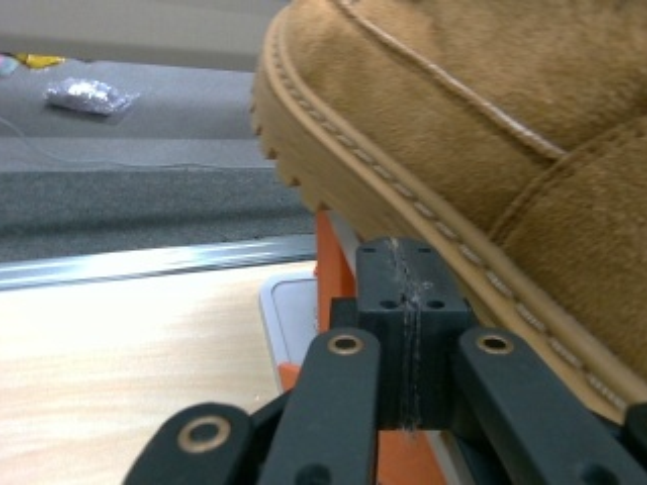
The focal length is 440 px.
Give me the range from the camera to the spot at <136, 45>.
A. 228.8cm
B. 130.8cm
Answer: B
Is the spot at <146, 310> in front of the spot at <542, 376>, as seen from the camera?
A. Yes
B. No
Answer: B
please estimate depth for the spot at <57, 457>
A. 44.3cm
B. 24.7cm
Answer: B
